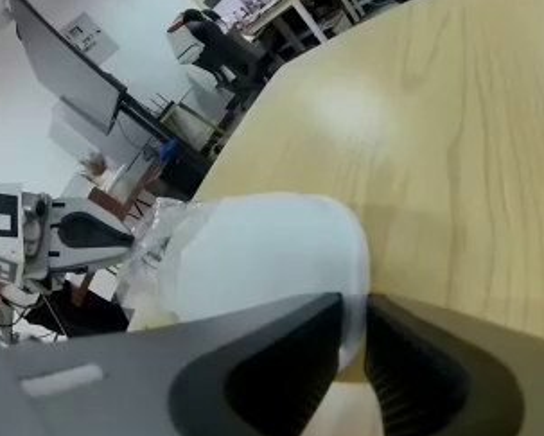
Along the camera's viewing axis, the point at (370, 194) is 7.2 inches out.
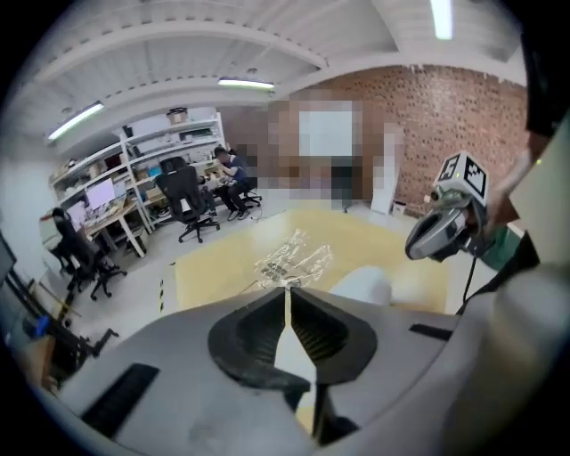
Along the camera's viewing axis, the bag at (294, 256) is 14.0 inches out.
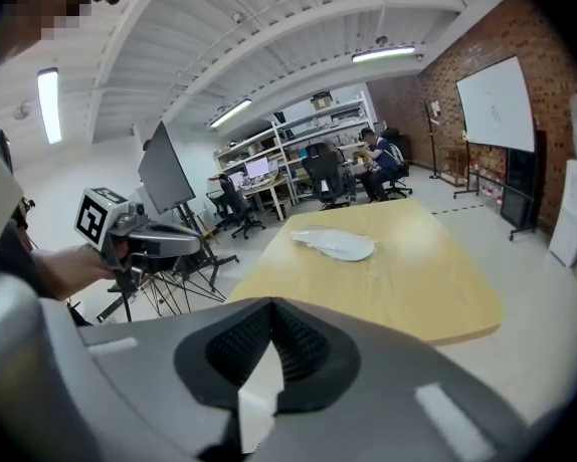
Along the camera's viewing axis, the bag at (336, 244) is 17.5 inches out.
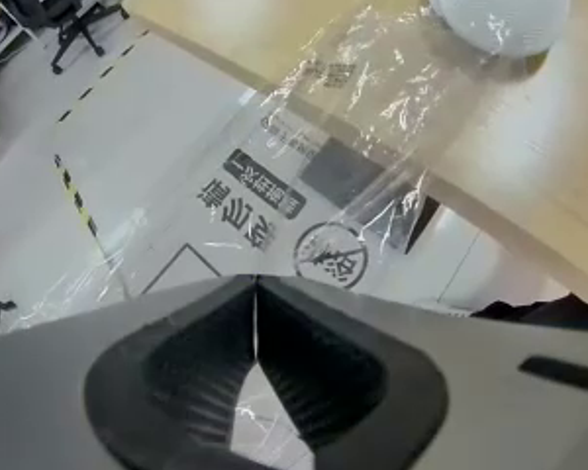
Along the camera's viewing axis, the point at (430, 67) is 7.1 inches out.
